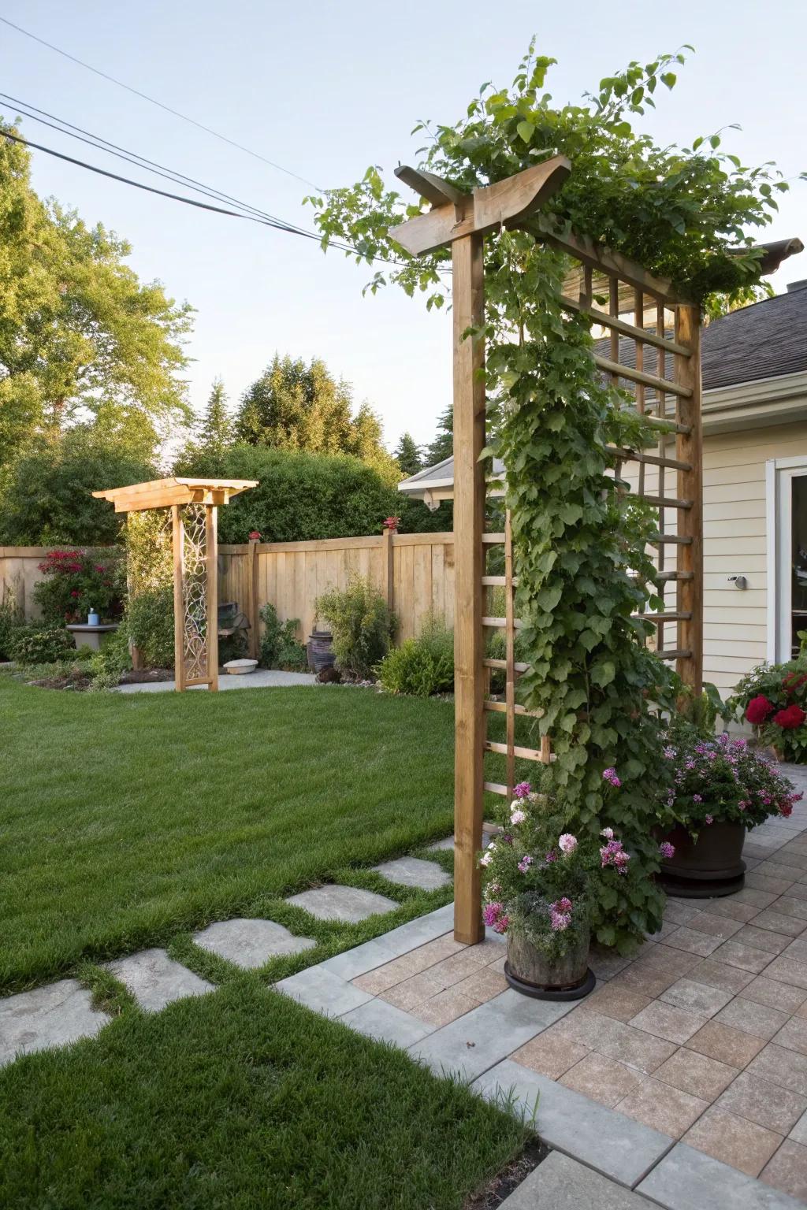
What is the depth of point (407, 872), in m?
3.184
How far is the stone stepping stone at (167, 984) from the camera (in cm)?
230.9
